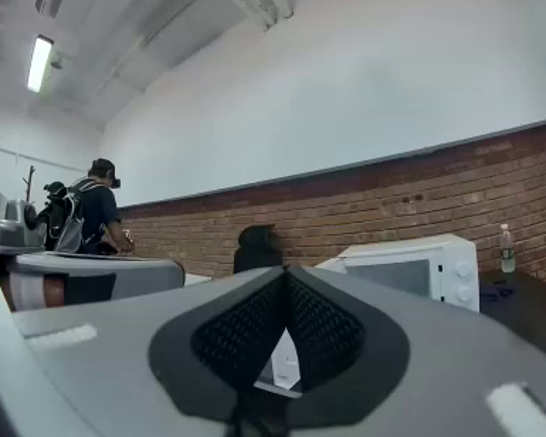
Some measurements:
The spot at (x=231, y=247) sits 166.7 centimetres from the camera.
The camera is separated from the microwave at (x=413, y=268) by 78.8 centimetres.
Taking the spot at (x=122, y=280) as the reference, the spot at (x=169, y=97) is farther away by 194.3 centimetres.
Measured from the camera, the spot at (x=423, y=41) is 75.8 centimetres away.
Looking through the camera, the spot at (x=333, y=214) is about 123.9 centimetres away.
